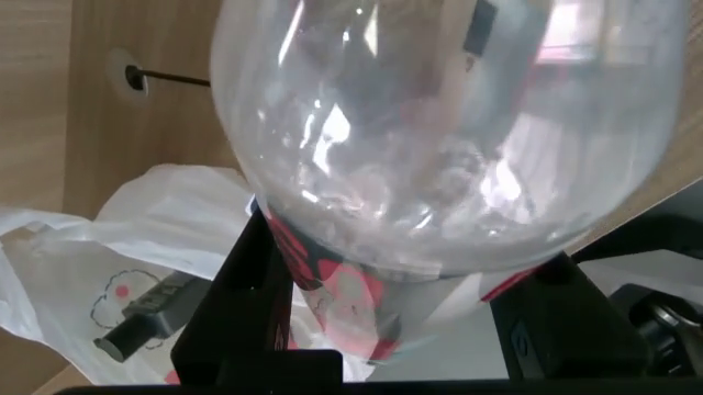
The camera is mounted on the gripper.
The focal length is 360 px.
Work out whether the spot at pixel (x=69, y=166) or the spot at pixel (x=158, y=58) is the more distant one.
[A] the spot at pixel (x=69, y=166)
[B] the spot at pixel (x=158, y=58)

A

Depth to the spot at pixel (x=84, y=93), please.
[A] 15 inches
[B] 27 inches
[C] 9 inches

A

i need the depth for the spot at pixel (x=626, y=272)
[A] 27 inches
[B] 11 inches
[C] 43 inches
[D] 17 inches

A

From the camera, how far is the spot at pixel (x=617, y=281)?
[A] 28 inches
[B] 13 inches

A

What's the 3D distance the spot at pixel (x=84, y=93) to the spot at pixel (x=69, y=166)?
[A] 3 inches
[B] 5 inches
[C] 2 inches

B

Checking: how far is the spot at pixel (x=64, y=232) from my camera right now?
[A] 24 inches
[B] 11 inches
[C] 5 inches

B

